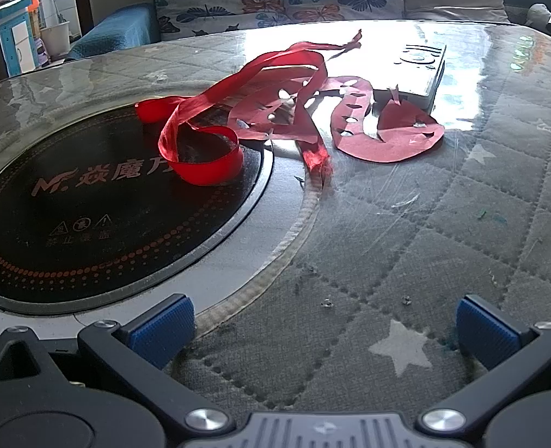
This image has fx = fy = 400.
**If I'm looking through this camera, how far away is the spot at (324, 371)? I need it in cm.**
It's 13.4 cm away.

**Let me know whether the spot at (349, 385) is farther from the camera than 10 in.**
no

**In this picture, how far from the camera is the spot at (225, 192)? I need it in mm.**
I'd estimate 220 mm.

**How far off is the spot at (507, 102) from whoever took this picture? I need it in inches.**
Its depth is about 11.6 in.

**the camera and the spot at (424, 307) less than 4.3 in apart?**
no

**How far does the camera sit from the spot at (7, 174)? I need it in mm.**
It's roughly 265 mm from the lens.

